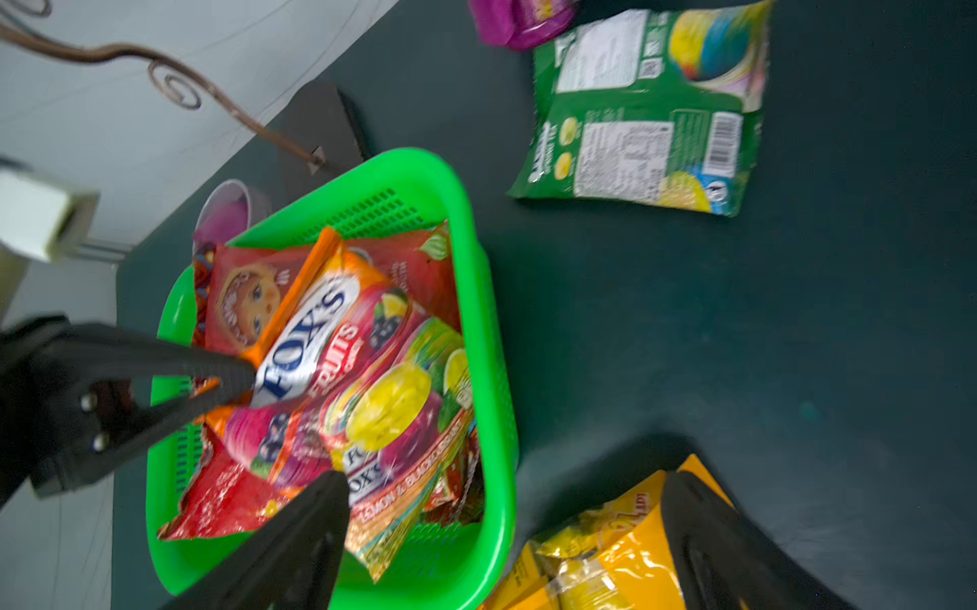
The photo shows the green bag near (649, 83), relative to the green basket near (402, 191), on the right.
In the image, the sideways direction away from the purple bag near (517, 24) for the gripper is left.
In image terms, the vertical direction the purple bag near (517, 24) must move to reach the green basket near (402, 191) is down.
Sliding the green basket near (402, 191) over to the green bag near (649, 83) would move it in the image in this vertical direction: up.
